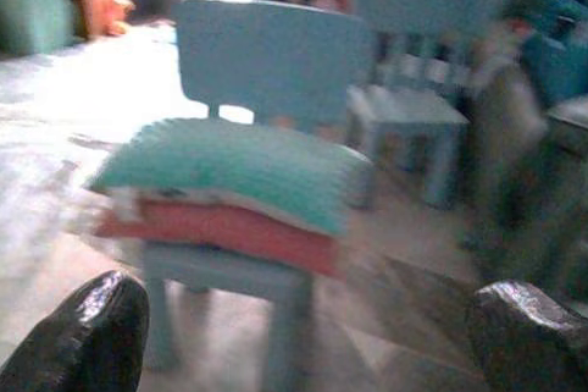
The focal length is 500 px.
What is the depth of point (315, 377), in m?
1.060
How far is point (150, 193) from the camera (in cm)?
84.3
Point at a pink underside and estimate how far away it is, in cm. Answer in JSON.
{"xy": [250, 232], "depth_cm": 84.4}
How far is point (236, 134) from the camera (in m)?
0.874
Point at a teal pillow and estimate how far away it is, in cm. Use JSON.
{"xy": [290, 176], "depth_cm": 80.2}
